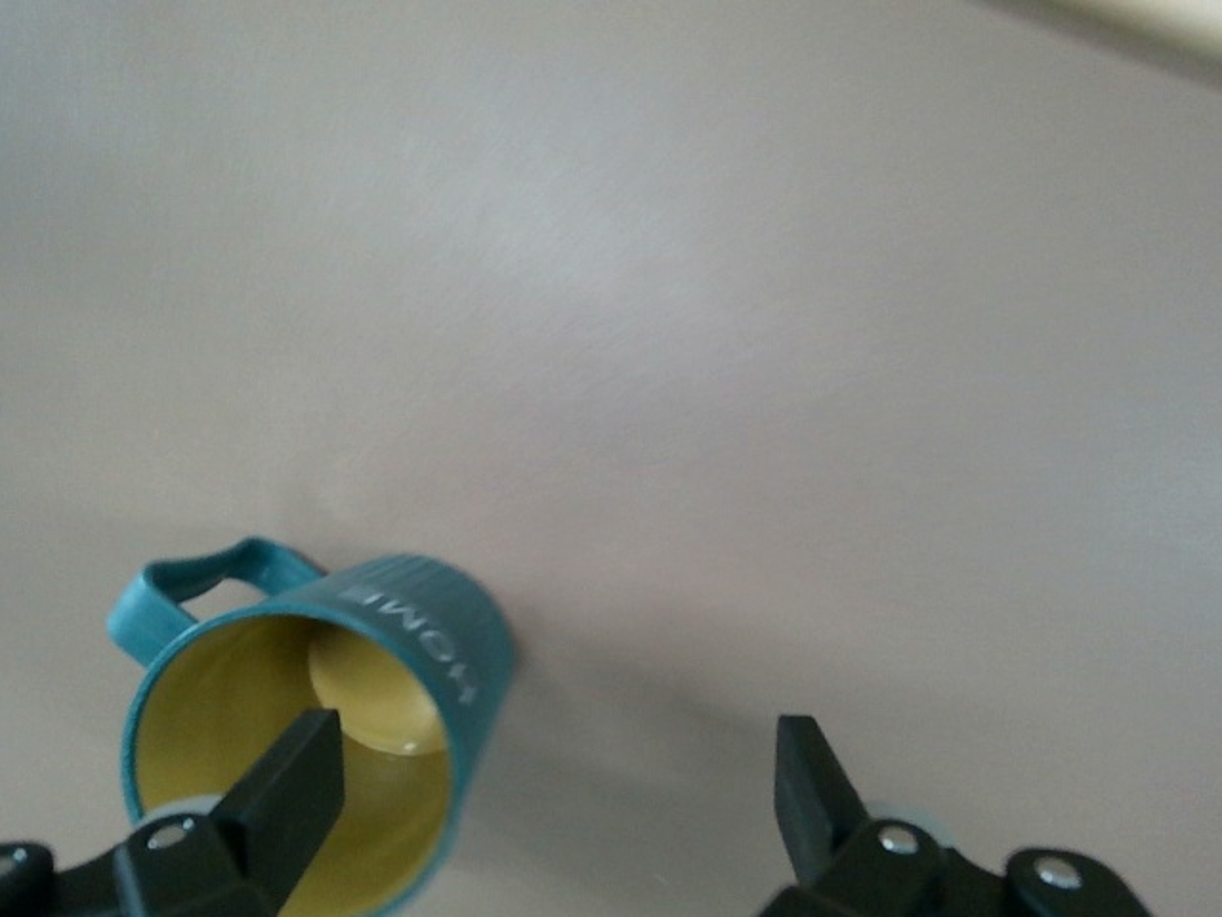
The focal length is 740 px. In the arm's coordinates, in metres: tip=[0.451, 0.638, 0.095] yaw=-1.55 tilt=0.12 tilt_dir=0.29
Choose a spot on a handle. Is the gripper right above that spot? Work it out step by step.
Handle: at (146, 621)
Spot straight below the gripper: (593, 626)
Gap right in the image ≈ -0.126 m
Gap up in the image ≈ 0.016 m
Image right, in the arm's axes = (cos(yaw), sin(yaw)) = (cos(-1.55), sin(-1.55)) = (0.021, -1.000)
Image up, in the arm's axes = (-sin(yaw), cos(yaw)) = (1.000, 0.021)
Move = gap right × image right + gap up × image up = -0.126 × (0.021, -1.000) + 0.016 × (1.000, 0.021) = (0.013, 0.126) m
New position = tip + move = (0.451, 0.638) + (0.013, 0.126) = (0.464, 0.764) m
Length of the move = √(0.013² + 0.126²) = 0.127 m
Lined up (within 0.02 m)? 0.127 ≥ 0.02, so no
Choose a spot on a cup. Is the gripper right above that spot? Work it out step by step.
Cup: at (392, 640)
Spot straight below the gripper: (593, 626)
Gap right in the image ≈ -0.047 m
Gap up in the image ≈ 0.014 m
Image right, in the arm's axes = (cos(yaw), sin(yaw)) = (cos(-1.55), sin(-1.55)) = (0.021, -1.000)
Image up, in the arm's axes = (-sin(yaw), cos(yaw)) = (1.000, 0.021)
Move = gap right × image right + gap up × image up = -0.047 × (0.021, -1.000) + 0.014 × (1.000, 0.021) = (0.013, 0.047) m
New position = tip + move = (0.451, 0.638) + (0.013, 0.047) = (0.464, 0.685) m
Length of the move = √(0.013² + 0.047²) = 0.049 m
Lined up (within 0.02 m)? 0.049 ≥ 0.02, so no
